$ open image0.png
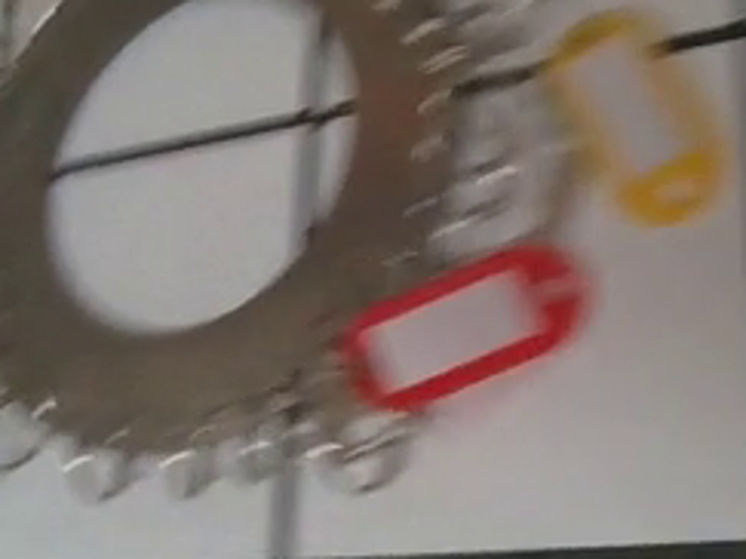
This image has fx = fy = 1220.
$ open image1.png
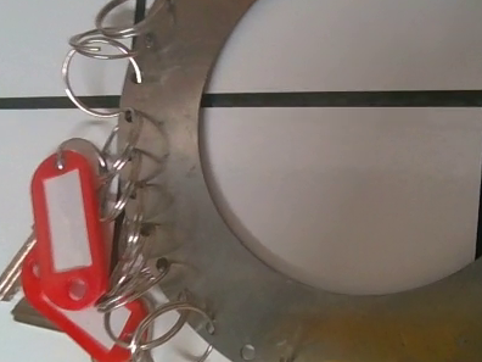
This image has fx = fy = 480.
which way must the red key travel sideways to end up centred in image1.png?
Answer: right
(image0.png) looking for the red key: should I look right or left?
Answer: right
